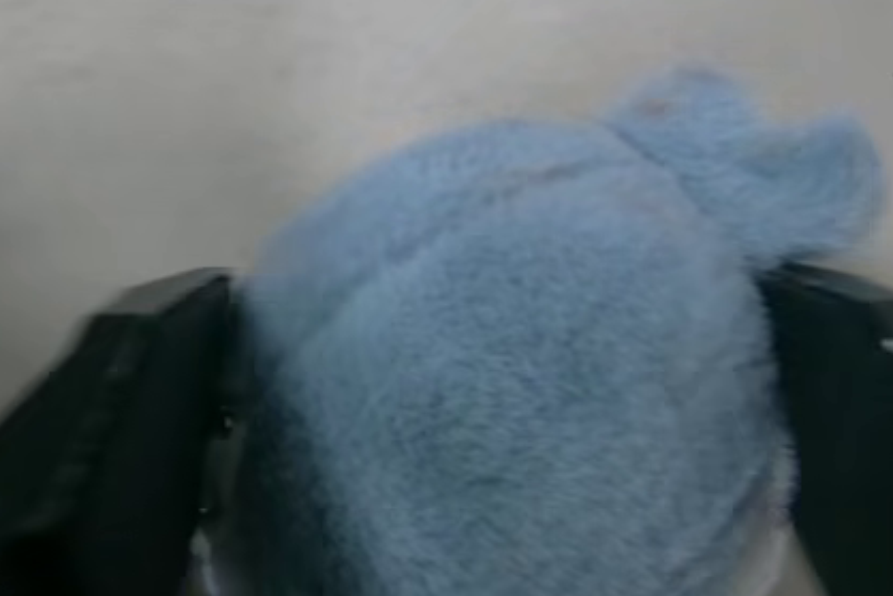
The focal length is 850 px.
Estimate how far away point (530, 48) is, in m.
0.138
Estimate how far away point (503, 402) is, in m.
0.081
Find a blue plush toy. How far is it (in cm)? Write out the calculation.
Pixel: (520, 372)
Opposite edges: (245, 292), (790, 452)
Apparent size = sqrt((790 - 245)**2 + (452 - 292)**2) = 568 px
Actual size ~ 6.0 cm
Depth = focal length * actual size / apparent size = 850 * 6.0 / 568 = 9.0 cm
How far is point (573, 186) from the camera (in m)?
0.088
